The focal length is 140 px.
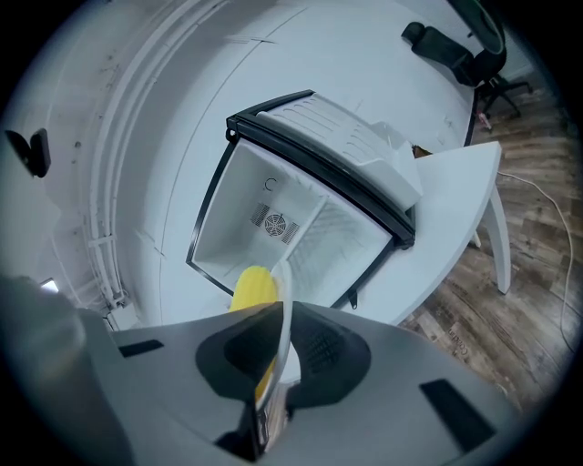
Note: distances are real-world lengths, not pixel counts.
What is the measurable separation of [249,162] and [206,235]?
23.8 centimetres

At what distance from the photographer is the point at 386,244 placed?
280mm

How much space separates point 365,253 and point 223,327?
358 mm

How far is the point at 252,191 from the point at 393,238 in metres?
0.452

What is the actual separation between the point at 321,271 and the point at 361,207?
32.4 centimetres

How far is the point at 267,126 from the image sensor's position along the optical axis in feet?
0.716

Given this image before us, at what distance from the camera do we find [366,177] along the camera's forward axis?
0.226 meters

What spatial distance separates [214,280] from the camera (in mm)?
377

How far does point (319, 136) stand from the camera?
27.3cm

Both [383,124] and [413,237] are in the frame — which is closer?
[413,237]

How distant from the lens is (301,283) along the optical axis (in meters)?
0.568

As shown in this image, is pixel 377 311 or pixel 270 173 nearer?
pixel 377 311

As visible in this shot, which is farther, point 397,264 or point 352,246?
point 352,246

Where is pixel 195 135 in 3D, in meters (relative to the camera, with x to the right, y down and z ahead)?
(-0.793, -0.852, 0.914)

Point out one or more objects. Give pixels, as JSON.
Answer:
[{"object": "plate", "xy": [284, 297]}]

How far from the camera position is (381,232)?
0.279 meters

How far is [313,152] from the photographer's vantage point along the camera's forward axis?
0.219 metres

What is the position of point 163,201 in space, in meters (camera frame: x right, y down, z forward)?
(-1.258, -0.323, 1.110)
